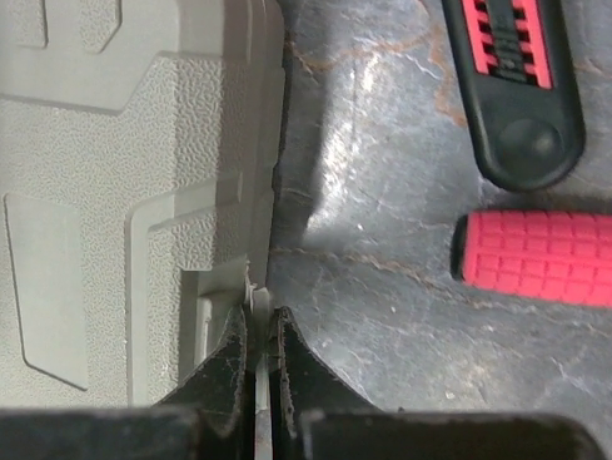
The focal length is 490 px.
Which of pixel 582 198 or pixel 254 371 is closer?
pixel 254 371

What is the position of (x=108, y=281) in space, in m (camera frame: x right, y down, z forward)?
(-0.059, 0.015, 0.142)

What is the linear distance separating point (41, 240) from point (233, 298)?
6.5cm

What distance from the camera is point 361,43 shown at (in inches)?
5.80

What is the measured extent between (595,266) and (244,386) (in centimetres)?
8.7

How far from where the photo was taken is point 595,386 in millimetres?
144

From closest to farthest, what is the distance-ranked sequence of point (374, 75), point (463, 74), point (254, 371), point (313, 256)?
point (254, 371)
point (463, 74)
point (374, 75)
point (313, 256)

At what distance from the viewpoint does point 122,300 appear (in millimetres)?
142

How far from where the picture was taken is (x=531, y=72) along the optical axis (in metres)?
0.12

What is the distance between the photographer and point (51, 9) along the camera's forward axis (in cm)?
12.6

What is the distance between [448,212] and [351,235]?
0.102 ft

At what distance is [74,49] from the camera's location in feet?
0.42

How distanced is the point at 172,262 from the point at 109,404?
0.06m

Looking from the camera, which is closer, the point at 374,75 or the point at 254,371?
the point at 254,371

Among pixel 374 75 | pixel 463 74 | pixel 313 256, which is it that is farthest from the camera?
pixel 313 256

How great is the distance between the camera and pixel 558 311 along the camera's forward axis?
0.14 meters

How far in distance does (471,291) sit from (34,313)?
0.472 ft

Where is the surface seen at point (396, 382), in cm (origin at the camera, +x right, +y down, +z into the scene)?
(3.1, 5.2, 16.8)

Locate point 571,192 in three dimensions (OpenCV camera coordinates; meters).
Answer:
(0.070, -0.010, 0.136)

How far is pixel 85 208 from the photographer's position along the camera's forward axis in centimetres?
13.9

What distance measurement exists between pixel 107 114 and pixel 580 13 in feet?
0.40

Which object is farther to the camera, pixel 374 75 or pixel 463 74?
pixel 374 75

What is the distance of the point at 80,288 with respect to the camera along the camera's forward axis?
148mm
